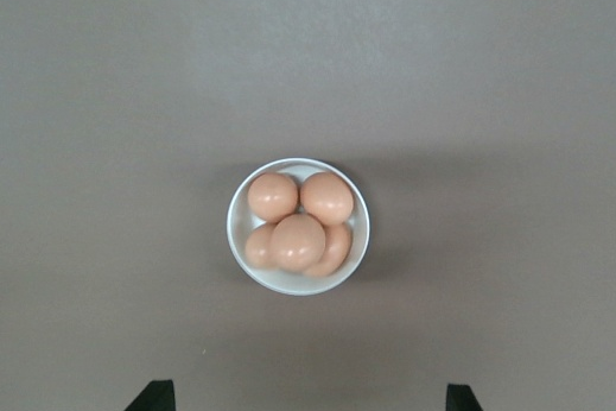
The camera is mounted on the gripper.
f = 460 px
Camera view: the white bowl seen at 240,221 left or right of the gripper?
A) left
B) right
A)
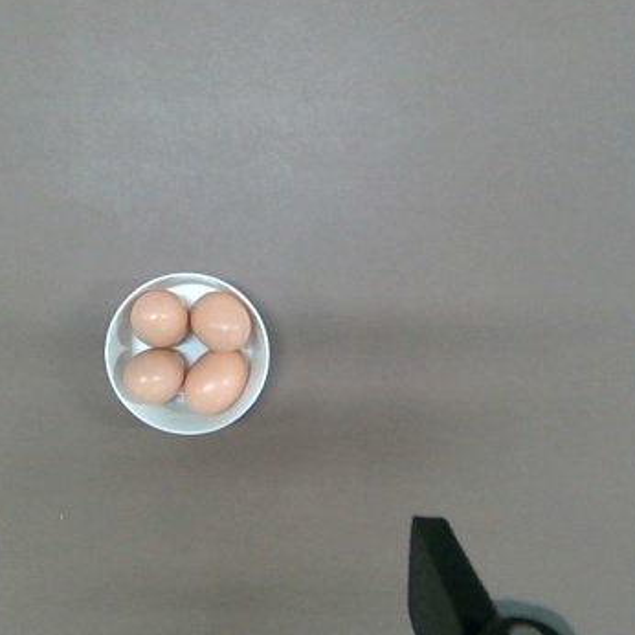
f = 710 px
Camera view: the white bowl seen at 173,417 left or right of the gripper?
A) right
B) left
B)
